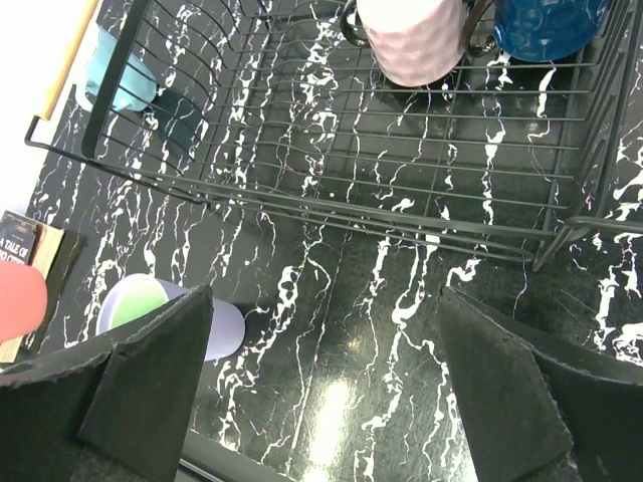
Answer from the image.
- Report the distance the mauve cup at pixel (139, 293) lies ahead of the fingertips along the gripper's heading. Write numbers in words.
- Twelve centimetres
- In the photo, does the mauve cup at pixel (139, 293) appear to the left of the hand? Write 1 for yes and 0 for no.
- 1
